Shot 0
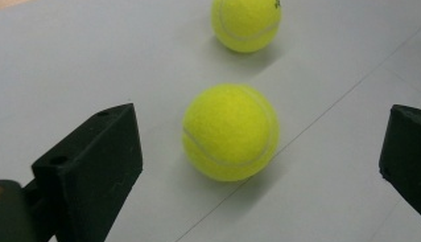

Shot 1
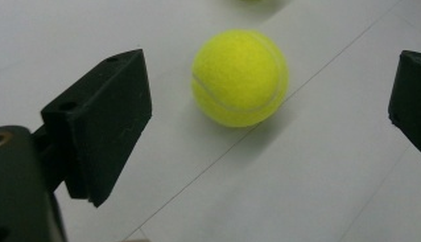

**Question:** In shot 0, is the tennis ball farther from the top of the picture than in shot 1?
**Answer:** yes

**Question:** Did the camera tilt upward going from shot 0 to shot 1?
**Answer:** no

